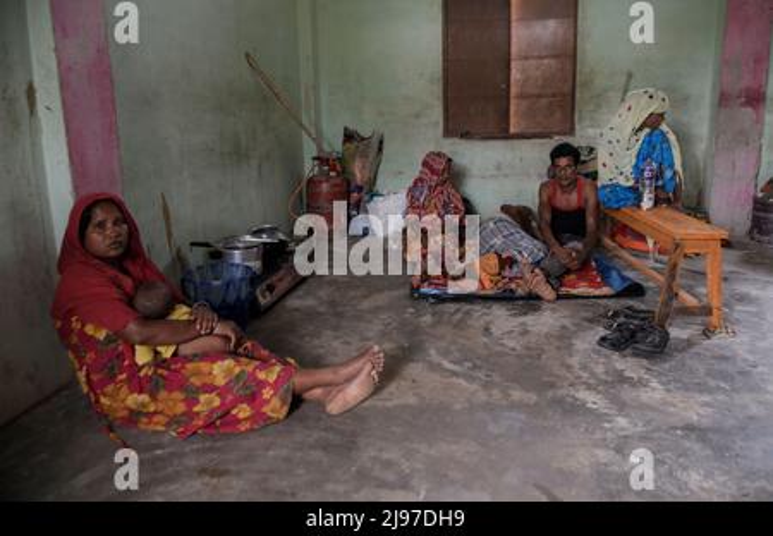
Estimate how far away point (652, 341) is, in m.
3.66
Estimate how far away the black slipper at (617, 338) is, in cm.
377.3
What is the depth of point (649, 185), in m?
4.81
